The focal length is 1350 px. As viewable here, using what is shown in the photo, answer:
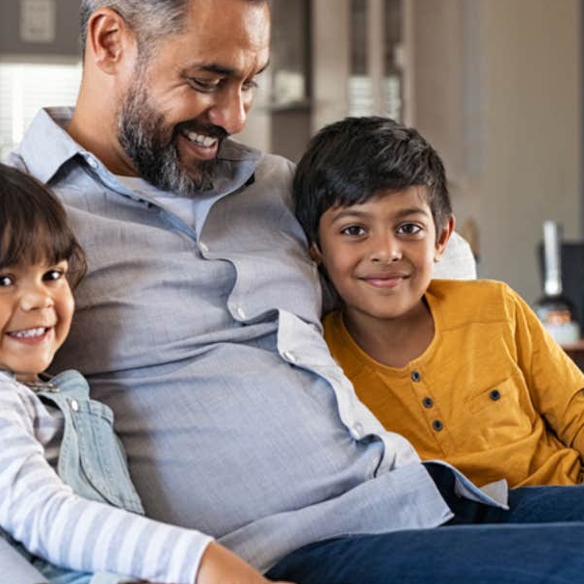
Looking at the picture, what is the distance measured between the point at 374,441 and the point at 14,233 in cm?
51

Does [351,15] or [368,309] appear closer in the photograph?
[368,309]

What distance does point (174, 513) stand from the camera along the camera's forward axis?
1.57 meters

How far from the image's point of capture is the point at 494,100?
7.34 metres

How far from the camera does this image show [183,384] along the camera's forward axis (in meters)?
1.63

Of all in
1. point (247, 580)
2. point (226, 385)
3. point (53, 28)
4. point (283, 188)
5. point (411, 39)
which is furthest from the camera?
point (53, 28)

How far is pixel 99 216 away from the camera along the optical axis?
5.68ft

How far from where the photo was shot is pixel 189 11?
178 centimetres

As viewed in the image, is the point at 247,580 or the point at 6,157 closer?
the point at 247,580

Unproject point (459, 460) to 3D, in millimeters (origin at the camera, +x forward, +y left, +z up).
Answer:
(1806, -222, -223)

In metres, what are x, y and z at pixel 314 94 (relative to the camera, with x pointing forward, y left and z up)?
(8.26, -0.14, 1.21)

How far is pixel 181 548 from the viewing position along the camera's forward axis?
1272 mm

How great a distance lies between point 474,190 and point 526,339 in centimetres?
557

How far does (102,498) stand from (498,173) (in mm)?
6145

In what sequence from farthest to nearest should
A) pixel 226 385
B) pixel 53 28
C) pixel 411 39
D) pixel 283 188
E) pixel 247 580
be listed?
1. pixel 53 28
2. pixel 411 39
3. pixel 283 188
4. pixel 226 385
5. pixel 247 580

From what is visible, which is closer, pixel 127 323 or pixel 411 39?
pixel 127 323

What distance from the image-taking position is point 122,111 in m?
1.85

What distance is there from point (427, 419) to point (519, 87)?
5786 mm

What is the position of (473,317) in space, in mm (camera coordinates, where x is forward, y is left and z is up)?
(1914, -256, -36)

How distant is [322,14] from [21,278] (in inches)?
269

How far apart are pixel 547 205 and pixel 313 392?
6.01 meters

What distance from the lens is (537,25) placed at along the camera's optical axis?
7385 mm

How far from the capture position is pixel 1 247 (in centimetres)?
145
